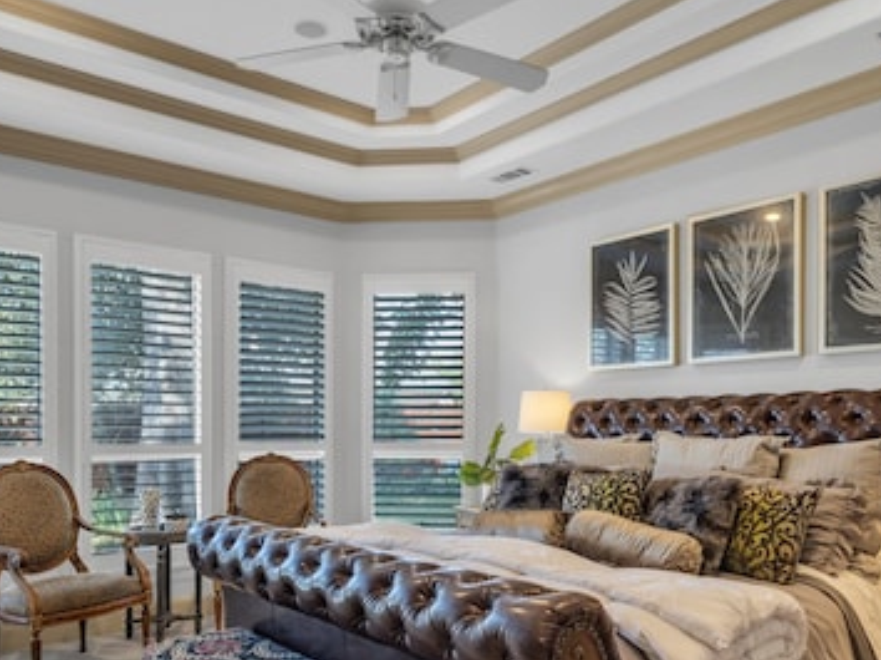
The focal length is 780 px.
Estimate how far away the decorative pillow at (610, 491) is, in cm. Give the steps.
Edge pixels: (564, 488), (645, 495)
True size ≈ 37.2 cm
Size in the image = √((645 - 564)² + (495 - 488)²) = 81 px
Depth = focal length · true size / size in the image = 780 · 37.2 / 81 = 358.2 cm
